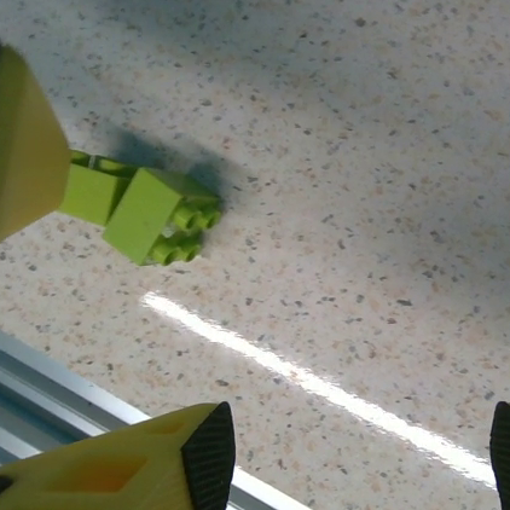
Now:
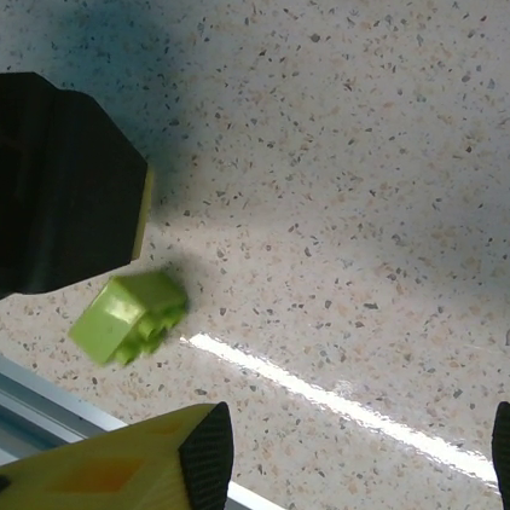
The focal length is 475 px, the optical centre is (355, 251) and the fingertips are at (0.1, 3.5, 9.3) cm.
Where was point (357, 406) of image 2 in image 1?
[384, 404]
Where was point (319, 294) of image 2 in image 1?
[351, 288]
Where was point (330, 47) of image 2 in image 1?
[376, 33]
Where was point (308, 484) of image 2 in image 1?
[330, 480]
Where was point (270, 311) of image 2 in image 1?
[298, 303]
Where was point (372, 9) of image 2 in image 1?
out of view
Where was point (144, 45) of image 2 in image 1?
[178, 20]
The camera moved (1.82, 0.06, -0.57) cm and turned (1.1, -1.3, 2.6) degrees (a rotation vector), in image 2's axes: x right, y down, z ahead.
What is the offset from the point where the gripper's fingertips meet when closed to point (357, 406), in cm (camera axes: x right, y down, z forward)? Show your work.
In image 1: (384, 404)
Lens distortion: small
With the camera's turn undone = (384, 404) rotated by (-1.1, 1.3, -2.6) degrees = (402, 413)
Shift in x = 402 - 357 = 45 px
Pixels from centre = 402 - 355 = 47 px
Depth = (focal length * move right - pixels from centre * move ahead) / shift = (475 * 1.82 - 47 * (-0.57)) / 45 = (864.5 - (-26.79)) / 45 = 891.29 / 45 = 19.8 cm
Right of the camera = (x - centre x) * depth / focal length = (357 - 355) * 19.8 / 475 = 0.1 cm
Down from the camera = (y - centre y) * depth / focal length = (406 - 251) * 19.8 / 475 = 6.5 cm
Offset = (right, down, depth) - fingertips = (0.1, 6.5, 19.8) - (0.1, 3.5, 9.3) = (0.0, 3.0, 10.5) cm
Between the fingers? no
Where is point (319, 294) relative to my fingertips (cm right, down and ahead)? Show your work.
In image 1: (351, 288)
Lens distortion: small
With the camera's turn undone = (351, 288) rotated by (-1.1, 1.3, -2.6) degrees = (364, 297)
Shift in x = 364 - 319 = 45 px
Pixels from centre = 364 - 355 = 9 px
Depth = (focal length * move right - pixels from centre * move ahead) / shift = (475 * 1.82 - 9 * (-0.57)) / 45 = (864.5 - (-5.13)) / 45 = 869.63 / 45 = 19.3 cm
Right of the camera = (x - centre x) * depth / focal length = (319 - 355) * 19.3 / 475 = -1.5 cm
Down from the camera = (y - centre y) * depth / focal length = (294 - 251) * 19.3 / 475 = 1.7 cm
Offset = (right, down, depth) - fingertips = (-1.5, 1.7, 19.3) - (0.1, 3.5, 9.3) = (-1.6, -1.8, 10.0) cm
Between the fingers? no
